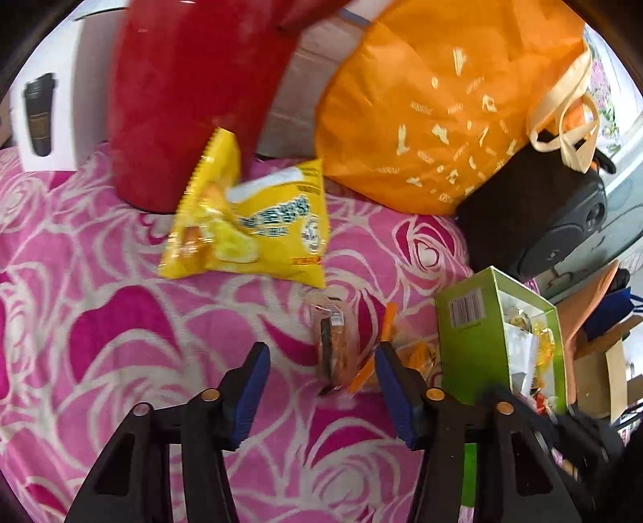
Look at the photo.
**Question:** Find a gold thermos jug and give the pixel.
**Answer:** I can't answer that: there isn't a gold thermos jug in the photo.

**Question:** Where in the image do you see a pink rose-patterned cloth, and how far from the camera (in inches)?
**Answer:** [120, 322], 4.0 inches

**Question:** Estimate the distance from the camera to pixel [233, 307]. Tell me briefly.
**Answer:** About 5.5 inches from the camera.

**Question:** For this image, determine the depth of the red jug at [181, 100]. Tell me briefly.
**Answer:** Looks like 3.7 inches.

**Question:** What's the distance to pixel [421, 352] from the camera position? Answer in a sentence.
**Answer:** It's roughly 6.3 inches from the lens.

